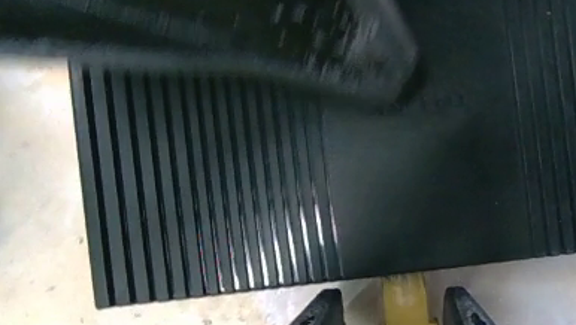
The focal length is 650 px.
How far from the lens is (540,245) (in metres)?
0.122

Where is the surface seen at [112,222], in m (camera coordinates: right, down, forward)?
(-0.035, 0.013, 0.140)

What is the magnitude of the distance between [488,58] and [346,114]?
31mm

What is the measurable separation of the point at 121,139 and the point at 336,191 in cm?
4.5

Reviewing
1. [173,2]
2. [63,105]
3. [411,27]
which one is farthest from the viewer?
[63,105]

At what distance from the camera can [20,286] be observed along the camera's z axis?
0.170 meters

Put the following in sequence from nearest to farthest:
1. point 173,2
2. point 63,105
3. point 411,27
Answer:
point 173,2
point 411,27
point 63,105

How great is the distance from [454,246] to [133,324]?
0.083 m

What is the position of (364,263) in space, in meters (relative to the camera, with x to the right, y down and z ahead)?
(0.016, 0.021, 0.131)

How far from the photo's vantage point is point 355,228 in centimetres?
13.1

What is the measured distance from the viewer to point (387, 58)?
4.33 inches

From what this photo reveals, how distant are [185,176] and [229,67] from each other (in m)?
0.033

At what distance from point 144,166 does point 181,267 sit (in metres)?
0.022

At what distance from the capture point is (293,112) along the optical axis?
0.135 meters

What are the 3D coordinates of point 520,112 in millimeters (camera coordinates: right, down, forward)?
(46, -10, 125)

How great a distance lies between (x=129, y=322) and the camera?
16.4 cm

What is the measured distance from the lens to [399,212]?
0.129 metres

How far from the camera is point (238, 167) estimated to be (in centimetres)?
13.7

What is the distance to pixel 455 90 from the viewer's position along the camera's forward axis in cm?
12.8

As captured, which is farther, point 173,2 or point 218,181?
point 218,181

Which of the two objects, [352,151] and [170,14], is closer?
[170,14]

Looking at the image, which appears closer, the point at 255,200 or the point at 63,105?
the point at 255,200

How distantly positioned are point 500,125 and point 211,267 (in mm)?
66
